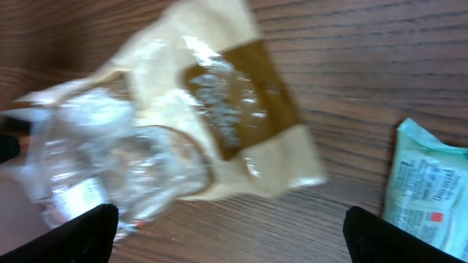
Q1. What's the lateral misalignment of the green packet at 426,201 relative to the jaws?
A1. Right 10.7 centimeters

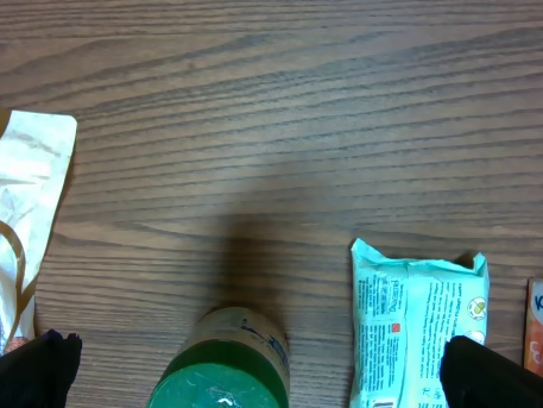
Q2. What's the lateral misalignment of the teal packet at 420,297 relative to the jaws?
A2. Right 9.0 centimeters

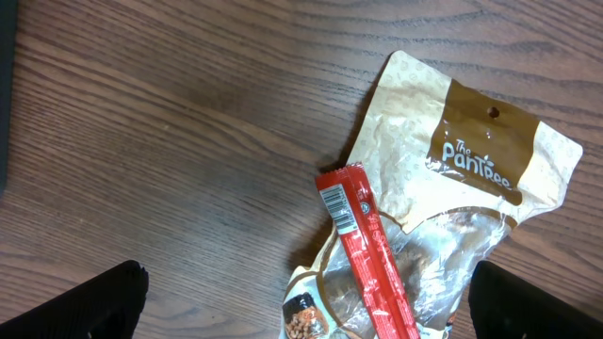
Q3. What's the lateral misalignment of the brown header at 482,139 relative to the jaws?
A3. Right 11.5 centimeters

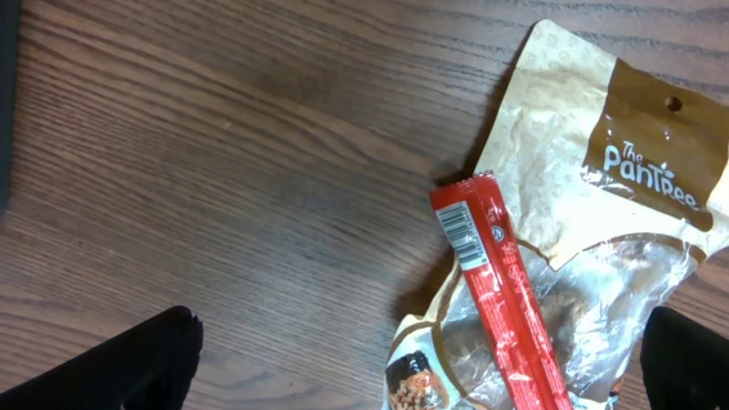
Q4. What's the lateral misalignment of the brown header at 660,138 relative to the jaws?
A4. Right 11.5 centimeters

